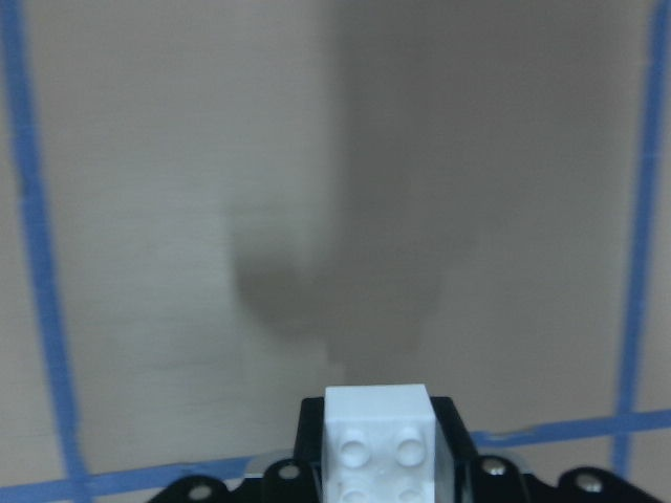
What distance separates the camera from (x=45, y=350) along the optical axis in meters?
0.195

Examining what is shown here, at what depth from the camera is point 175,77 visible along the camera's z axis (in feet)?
0.591

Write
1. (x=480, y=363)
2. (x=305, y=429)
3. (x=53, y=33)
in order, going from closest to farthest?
(x=305, y=429), (x=53, y=33), (x=480, y=363)

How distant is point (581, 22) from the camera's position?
190 millimetres

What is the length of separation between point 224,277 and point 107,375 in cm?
6.4

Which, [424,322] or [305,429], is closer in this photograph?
[305,429]

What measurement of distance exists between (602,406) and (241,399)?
0.537 feet

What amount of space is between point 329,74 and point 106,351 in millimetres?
142

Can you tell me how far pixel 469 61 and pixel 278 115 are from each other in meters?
0.077

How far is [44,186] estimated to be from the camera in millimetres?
183

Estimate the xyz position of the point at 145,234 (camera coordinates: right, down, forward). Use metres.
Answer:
(-0.075, -0.008, 0.190)

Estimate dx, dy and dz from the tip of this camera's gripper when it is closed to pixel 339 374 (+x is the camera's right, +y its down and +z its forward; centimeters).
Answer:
(-1.2, -0.5, 4.8)

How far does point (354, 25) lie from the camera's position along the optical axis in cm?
18.3

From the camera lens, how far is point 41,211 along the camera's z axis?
0.185 m

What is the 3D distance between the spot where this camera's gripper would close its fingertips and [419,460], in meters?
0.027

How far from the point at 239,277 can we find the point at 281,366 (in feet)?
0.139

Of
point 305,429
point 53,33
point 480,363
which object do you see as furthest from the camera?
point 480,363

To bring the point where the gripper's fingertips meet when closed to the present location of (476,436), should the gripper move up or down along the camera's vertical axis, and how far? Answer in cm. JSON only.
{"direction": "down", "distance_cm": 2.6}

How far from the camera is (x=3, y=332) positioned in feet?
0.630

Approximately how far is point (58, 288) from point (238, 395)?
8.4 cm

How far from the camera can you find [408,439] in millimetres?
134

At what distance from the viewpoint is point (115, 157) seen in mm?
184

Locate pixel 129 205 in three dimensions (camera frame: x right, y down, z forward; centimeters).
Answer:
(-8.0, -1.8, 18.7)

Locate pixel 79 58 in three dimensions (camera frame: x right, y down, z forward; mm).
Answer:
(-94, -71, 176)

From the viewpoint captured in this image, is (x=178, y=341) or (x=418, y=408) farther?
(x=178, y=341)

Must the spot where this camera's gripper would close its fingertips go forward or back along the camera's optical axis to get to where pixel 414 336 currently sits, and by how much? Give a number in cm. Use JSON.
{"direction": "forward", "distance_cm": 4.8}

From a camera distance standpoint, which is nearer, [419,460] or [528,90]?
[419,460]
